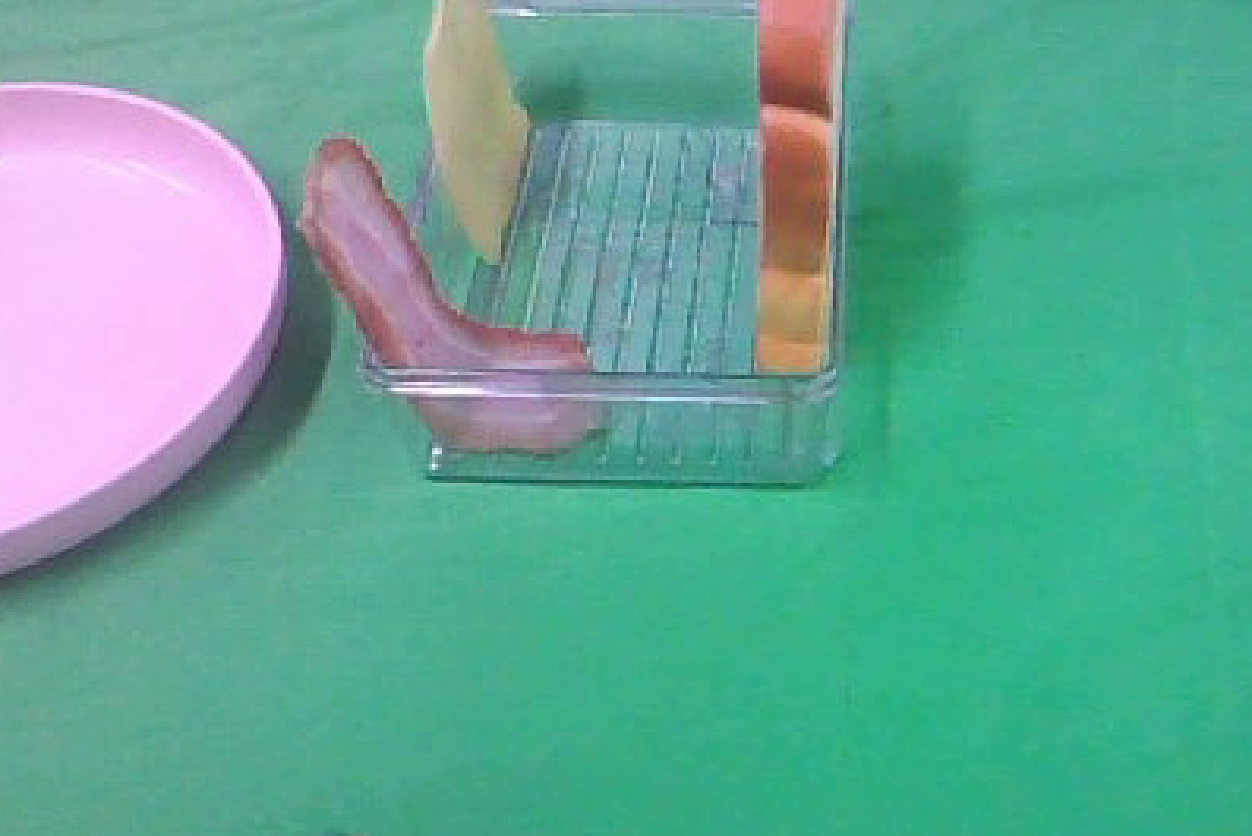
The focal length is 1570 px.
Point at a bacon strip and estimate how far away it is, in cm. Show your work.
Position in the image: (370, 257)
Opposite edges: (306, 209), (571, 443)
Span in the image = √((571 - 306)² + (443 - 209)²) = 354 px
Real span ≈ 9.9 cm
Depth = focal length · real span / span in the image = 1570 · 9.9 / 354 = 43.9 cm
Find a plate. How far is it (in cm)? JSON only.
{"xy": [55, 257], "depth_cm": 51.7}
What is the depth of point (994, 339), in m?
0.51
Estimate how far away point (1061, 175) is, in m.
0.56
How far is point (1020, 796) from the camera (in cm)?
40.3
